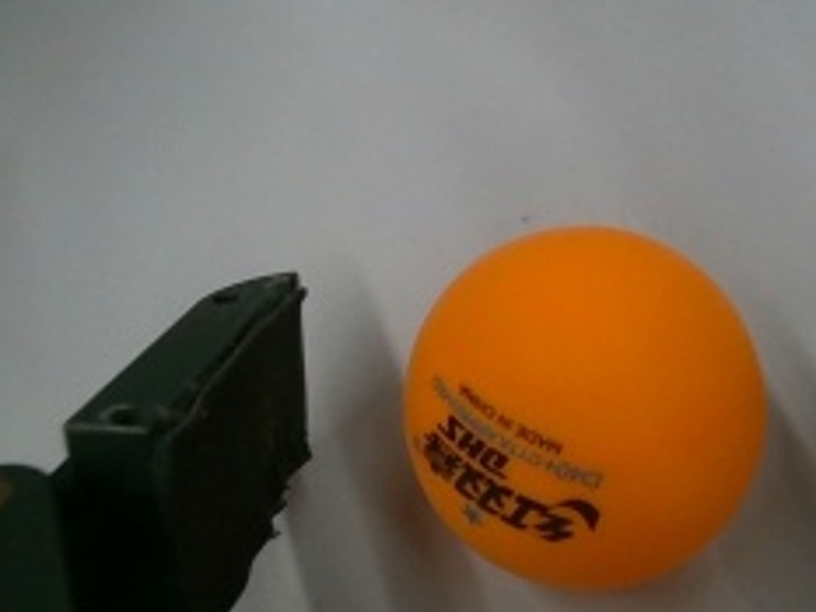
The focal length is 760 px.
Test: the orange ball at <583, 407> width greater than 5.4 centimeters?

No.

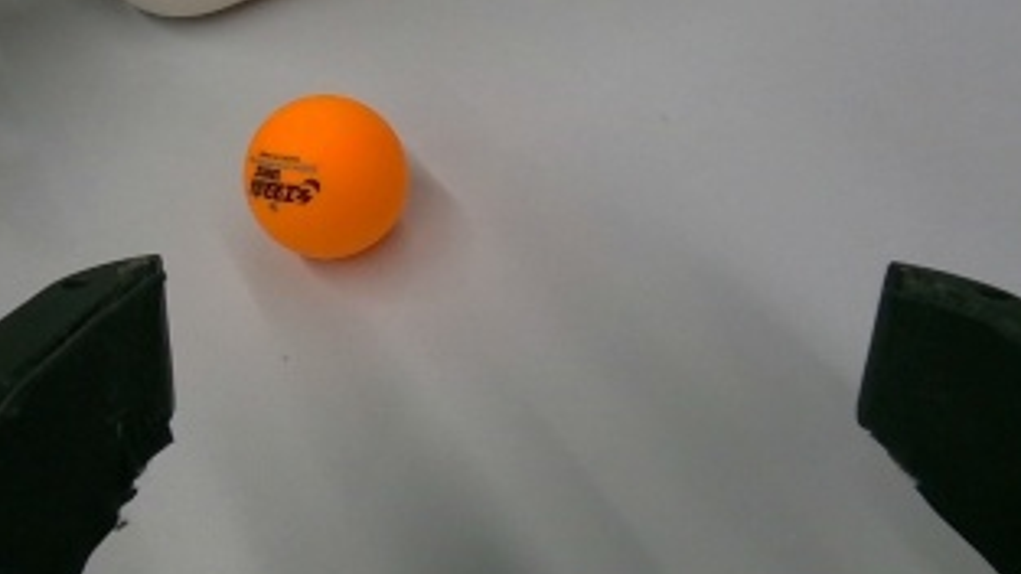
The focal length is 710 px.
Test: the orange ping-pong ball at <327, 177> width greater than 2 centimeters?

Yes.

